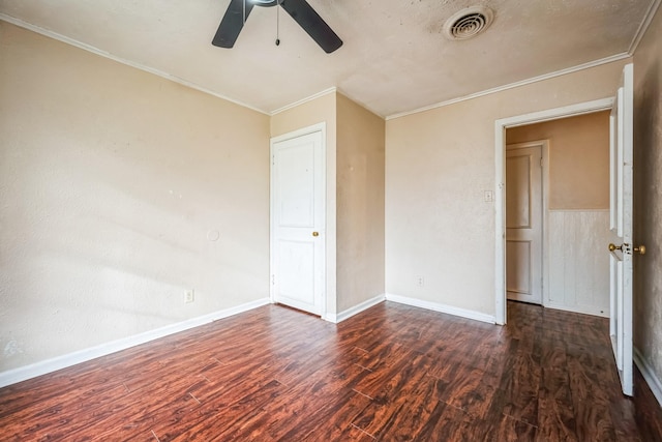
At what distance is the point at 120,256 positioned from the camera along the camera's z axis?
2283mm

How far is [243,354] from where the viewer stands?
2199 mm

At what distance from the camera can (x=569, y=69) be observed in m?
2.40

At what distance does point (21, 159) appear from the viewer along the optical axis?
1.87m

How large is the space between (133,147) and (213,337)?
181 centimetres

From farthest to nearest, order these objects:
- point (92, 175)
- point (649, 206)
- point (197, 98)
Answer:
point (197, 98) > point (92, 175) > point (649, 206)

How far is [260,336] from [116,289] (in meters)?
1.25

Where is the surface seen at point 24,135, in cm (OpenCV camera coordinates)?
(-210, -59, 188)

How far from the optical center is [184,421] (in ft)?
4.88

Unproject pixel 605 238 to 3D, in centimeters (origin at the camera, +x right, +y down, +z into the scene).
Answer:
(300, 19, 299)

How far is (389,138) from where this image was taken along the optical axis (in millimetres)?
3615

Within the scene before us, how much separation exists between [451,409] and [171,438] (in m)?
1.51

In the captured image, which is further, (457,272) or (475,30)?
(457,272)

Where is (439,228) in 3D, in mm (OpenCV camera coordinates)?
(1264, 85, 3205)

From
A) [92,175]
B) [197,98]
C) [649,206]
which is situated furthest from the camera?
[197,98]

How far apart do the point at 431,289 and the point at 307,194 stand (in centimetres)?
184

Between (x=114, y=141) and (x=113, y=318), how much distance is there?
4.75 ft

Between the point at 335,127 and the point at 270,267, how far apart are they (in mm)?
1865

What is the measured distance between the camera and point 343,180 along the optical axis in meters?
2.97

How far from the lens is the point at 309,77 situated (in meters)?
2.59

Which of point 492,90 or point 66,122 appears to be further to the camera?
point 492,90

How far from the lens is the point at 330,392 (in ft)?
5.65
